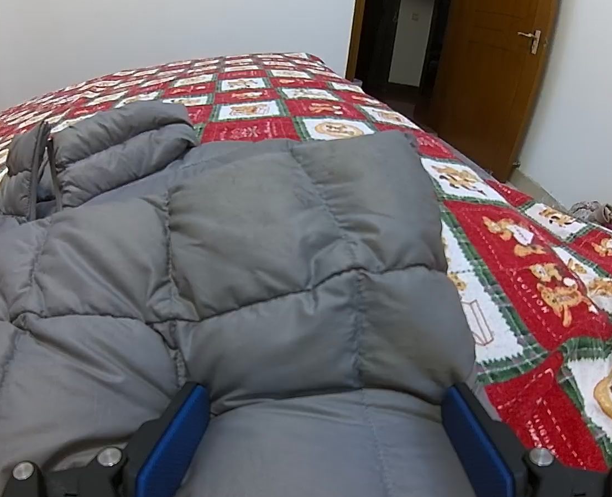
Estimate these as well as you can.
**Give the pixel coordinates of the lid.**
no lid in view

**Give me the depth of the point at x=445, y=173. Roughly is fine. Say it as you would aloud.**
thirty centimetres

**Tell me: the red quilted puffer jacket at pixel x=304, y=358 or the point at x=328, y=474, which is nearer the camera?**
not in the image

